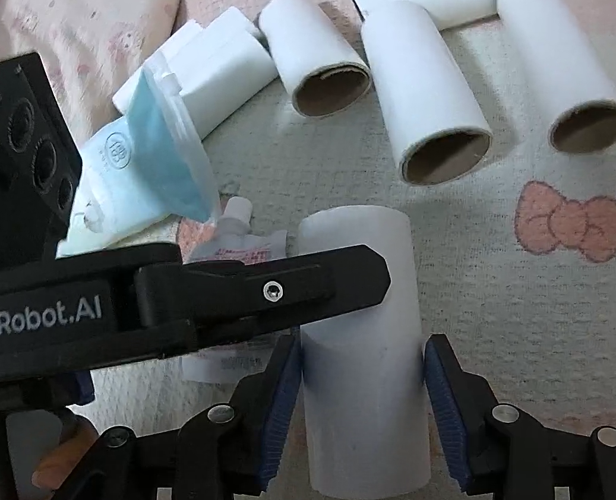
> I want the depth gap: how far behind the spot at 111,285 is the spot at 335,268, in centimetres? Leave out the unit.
2.5
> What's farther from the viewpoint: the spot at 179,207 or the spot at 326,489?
spot at 179,207
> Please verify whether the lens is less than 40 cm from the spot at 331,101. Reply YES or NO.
YES.
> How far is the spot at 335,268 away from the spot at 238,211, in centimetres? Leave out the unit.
13.9
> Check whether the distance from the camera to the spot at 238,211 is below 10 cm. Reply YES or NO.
NO.
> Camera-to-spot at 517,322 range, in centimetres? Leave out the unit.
14.7
